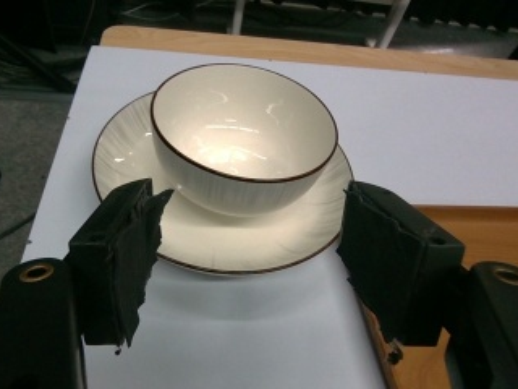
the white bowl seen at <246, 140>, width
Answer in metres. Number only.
0.110
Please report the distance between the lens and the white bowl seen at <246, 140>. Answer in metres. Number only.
0.278
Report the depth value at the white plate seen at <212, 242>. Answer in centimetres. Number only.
22.8
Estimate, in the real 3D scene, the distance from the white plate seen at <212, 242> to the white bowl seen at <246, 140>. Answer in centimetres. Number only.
9.3
